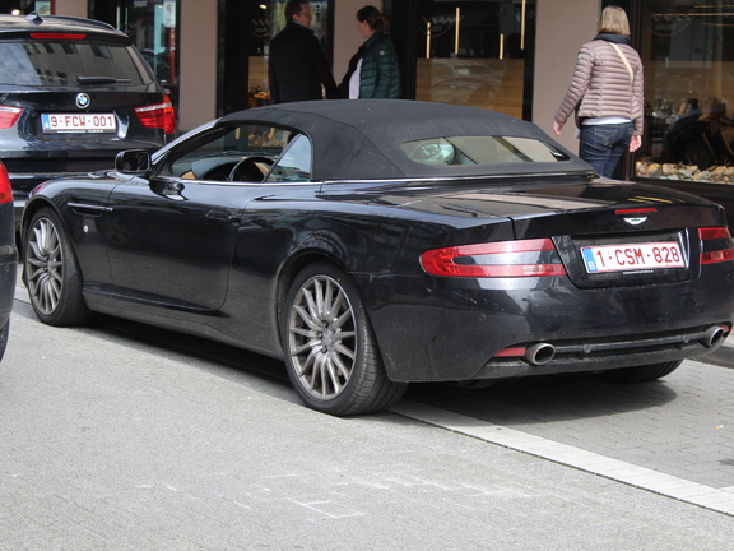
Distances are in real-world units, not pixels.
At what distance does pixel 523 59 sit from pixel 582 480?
931 centimetres

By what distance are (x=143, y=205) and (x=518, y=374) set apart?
2.59 metres

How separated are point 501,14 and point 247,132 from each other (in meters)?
7.64

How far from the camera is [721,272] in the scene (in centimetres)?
578

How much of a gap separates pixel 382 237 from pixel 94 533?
193 centimetres

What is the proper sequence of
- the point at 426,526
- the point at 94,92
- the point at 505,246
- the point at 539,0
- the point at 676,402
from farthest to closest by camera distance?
the point at 539,0
the point at 94,92
the point at 676,402
the point at 505,246
the point at 426,526

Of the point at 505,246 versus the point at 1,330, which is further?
the point at 1,330

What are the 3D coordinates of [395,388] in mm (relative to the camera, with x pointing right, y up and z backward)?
(126, -497, -5675)

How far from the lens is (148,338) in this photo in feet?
25.1

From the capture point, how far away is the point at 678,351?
5676 millimetres

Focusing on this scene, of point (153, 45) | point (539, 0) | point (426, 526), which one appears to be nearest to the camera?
point (426, 526)

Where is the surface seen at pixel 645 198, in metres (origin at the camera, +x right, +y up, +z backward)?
(1.24, 0.34, -5.73)

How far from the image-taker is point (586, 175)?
253 inches

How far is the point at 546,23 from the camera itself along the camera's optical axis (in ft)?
43.5

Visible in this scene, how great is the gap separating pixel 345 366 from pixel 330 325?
0.20 m

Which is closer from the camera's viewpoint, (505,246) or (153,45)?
(505,246)

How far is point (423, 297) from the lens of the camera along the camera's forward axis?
17.4 feet

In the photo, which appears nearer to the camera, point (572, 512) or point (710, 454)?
point (572, 512)

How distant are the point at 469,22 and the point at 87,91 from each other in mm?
5561

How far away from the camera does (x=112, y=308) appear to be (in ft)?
23.9

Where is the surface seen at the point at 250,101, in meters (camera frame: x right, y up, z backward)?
(-1.64, 2.45, -18.14)

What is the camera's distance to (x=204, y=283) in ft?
21.4

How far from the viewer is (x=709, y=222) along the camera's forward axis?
5.79 m
